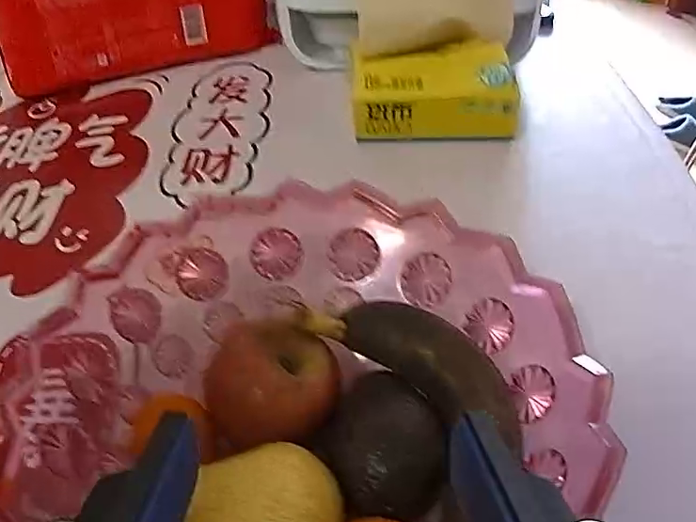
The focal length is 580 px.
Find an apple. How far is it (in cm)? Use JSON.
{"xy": [272, 379], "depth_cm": 25.0}
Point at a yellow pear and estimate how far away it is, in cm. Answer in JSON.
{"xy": [266, 511], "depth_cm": 19.8}
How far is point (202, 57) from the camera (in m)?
0.562
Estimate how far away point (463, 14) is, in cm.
41.3
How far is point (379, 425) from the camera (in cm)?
24.0
